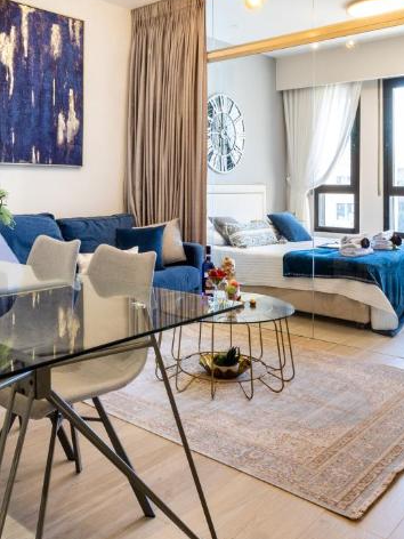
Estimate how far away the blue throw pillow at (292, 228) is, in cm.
444.9
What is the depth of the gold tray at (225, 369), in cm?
310.7
